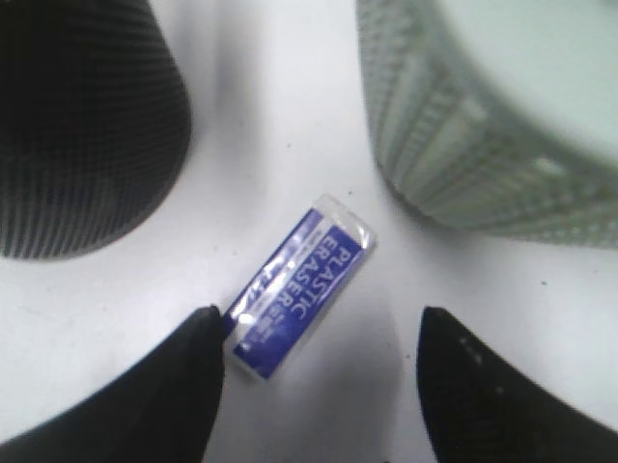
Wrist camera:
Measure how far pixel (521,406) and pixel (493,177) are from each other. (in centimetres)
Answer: Estimated: 3.8 cm.
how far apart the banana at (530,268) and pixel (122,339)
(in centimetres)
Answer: I don't see a banana.
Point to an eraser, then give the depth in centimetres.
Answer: (301,284), 13.2 cm
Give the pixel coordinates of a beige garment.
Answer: This photo doesn't show any beige garment.
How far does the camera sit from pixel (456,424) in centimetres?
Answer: Close to 9.4 cm.
